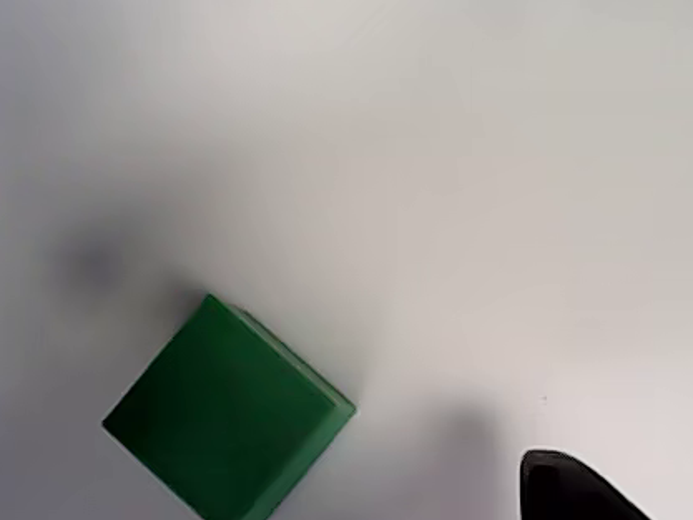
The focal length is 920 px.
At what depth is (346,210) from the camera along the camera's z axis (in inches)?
4.95

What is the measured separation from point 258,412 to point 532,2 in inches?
2.67

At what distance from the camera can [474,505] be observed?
123 millimetres

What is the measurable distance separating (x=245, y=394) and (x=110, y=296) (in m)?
0.03

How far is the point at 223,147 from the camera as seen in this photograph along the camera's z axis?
125 millimetres

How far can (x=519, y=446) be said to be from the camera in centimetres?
12.3

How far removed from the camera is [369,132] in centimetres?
12.5

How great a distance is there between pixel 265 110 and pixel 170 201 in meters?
0.02

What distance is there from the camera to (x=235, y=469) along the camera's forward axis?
107 millimetres

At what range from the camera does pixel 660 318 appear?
122 millimetres

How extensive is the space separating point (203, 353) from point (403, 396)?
0.100 feet

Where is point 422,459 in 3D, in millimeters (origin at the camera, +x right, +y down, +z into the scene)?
(10, 28, 124)

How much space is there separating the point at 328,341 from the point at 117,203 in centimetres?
3.5

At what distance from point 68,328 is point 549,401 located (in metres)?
0.07

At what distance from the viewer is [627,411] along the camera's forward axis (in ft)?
0.40

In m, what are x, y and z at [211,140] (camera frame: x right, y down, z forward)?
(-0.019, -0.016, 0.124)

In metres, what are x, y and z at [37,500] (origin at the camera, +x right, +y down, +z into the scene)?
(-0.047, 0.036, 0.124)

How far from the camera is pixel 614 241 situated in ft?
0.40
